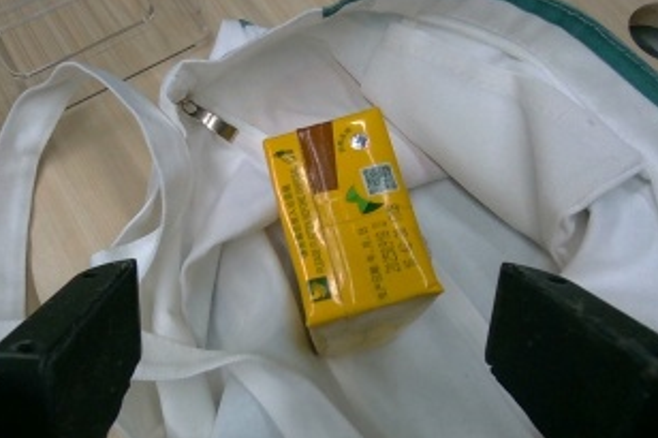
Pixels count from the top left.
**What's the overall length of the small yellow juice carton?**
2.4 in

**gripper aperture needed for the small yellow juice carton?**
1.5 in

